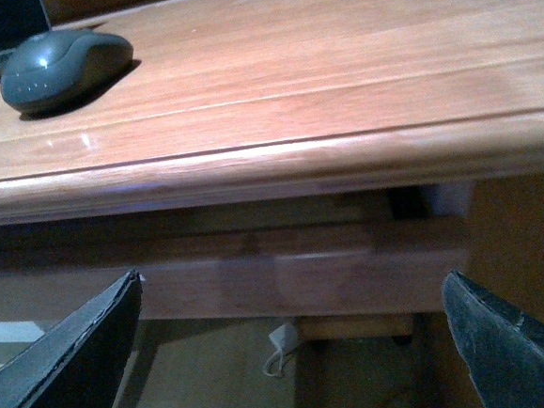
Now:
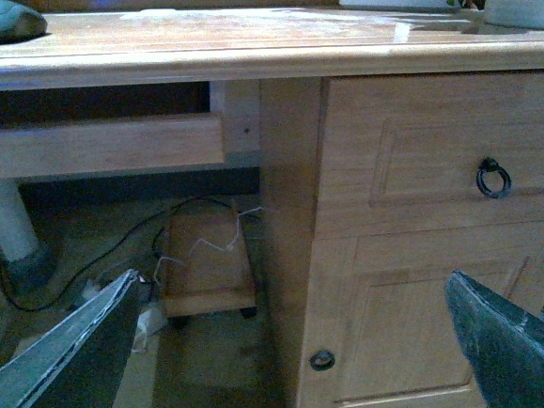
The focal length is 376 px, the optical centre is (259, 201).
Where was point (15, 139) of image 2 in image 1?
[93, 280]
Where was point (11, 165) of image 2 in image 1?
hidden
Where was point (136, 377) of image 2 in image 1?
[275, 407]
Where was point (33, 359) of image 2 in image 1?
on the gripper
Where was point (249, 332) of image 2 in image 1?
[403, 364]
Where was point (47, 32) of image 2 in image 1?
[135, 60]
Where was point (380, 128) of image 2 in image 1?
out of view
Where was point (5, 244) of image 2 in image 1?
hidden
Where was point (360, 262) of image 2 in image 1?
out of view
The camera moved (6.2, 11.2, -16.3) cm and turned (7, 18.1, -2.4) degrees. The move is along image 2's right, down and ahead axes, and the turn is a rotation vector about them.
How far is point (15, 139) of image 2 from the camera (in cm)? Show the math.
In image 1: (93, 280)
Lens distortion: small
Without the rotation = (93, 280) rotated by (-7, -18.1, 2.4) degrees = (-95, 343)
Disparity in y = 343 − 139 = 204 px
Pixels from centre = 343 − 201 = 142 px
Depth = (focal length × move down − pixels from centre × move ahead) ÷ disparity = (376 × 11.2 − 142 × (-16.3)) ÷ 204 = (4211.2 − (-2314.6)) ÷ 204 = 6525.8 ÷ 204 = 32.0 cm
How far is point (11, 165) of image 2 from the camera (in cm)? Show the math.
In image 1: hidden, so can't triangulate
Depth by eye ≈ 32.5 cm
